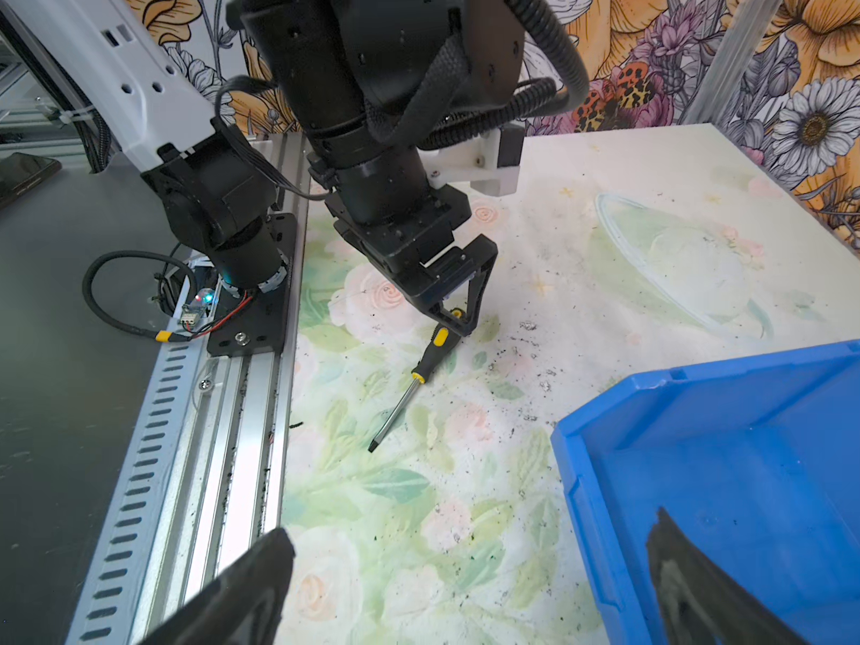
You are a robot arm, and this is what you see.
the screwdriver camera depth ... 13.7 inches
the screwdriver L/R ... left
